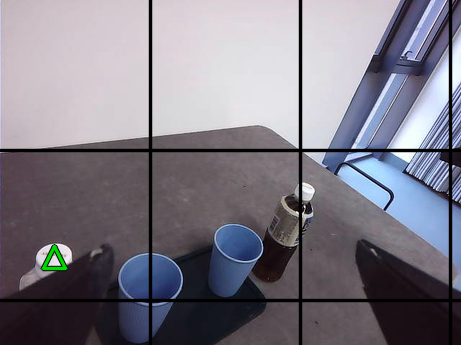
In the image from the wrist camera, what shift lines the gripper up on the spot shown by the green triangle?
left: 0.169 m / down: 0.110 m
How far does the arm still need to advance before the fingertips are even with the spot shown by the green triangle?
0.153 m
